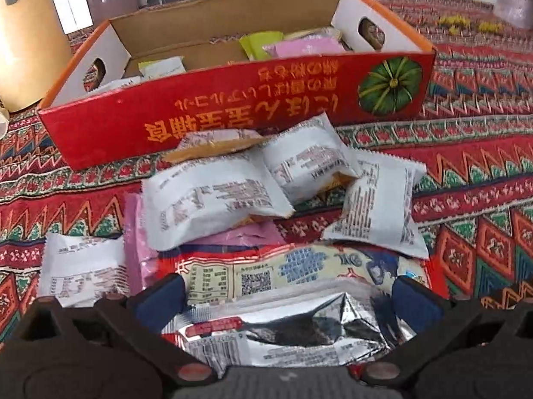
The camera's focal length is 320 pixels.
the white packet @ (201, 197) length (millimeters): 76
closest between the pink packet @ (142, 259) and the red box: pink packet
the white packet @ (201, 197) observed depth (millimeters): 168
